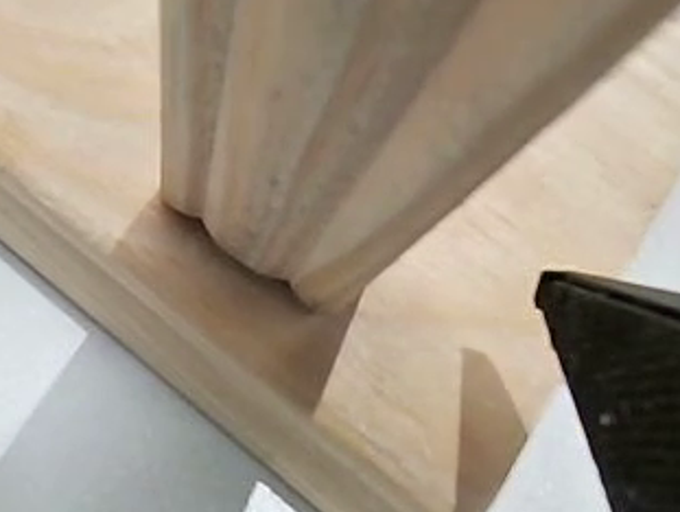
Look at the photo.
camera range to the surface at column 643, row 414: 8 centimetres
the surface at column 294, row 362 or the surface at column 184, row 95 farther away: the surface at column 294, row 362
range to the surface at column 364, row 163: 7 centimetres
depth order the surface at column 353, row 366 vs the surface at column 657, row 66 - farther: the surface at column 657, row 66
